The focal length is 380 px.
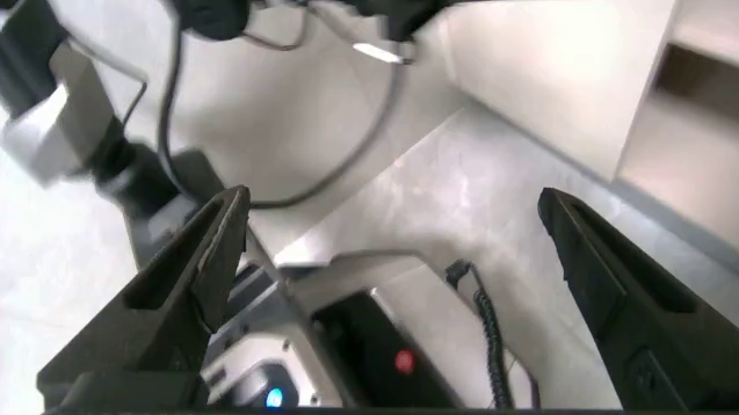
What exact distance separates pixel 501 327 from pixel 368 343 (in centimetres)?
31.0

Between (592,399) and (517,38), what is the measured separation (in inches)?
24.31

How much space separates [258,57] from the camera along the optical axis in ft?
2.152

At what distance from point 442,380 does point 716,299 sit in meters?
0.519

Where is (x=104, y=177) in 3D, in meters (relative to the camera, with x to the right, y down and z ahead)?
(-0.333, -0.037, 0.474)

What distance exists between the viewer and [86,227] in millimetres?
694

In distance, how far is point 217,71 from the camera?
0.640 meters

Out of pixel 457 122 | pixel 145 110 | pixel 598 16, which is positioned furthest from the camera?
pixel 457 122

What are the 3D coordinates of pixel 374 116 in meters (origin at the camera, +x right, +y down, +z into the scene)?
(0.012, -0.212, 0.882)

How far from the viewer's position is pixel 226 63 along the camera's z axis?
637 millimetres

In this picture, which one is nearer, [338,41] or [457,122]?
[338,41]

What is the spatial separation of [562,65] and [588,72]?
0.161 ft

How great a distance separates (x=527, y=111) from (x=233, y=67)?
55.6 cm

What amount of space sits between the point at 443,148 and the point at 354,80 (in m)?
0.318

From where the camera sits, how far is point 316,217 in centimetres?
100.5

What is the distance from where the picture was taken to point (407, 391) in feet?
1.724

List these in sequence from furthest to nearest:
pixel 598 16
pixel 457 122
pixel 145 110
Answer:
pixel 457 122
pixel 145 110
pixel 598 16

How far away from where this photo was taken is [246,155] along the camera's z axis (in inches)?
30.65

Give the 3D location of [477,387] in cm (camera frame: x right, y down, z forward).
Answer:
(14.4, 24.0, 50.3)

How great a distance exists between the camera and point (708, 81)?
66.0cm

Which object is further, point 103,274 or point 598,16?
point 103,274

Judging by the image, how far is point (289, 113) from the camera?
0.761 m

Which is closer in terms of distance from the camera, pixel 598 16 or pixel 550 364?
pixel 598 16
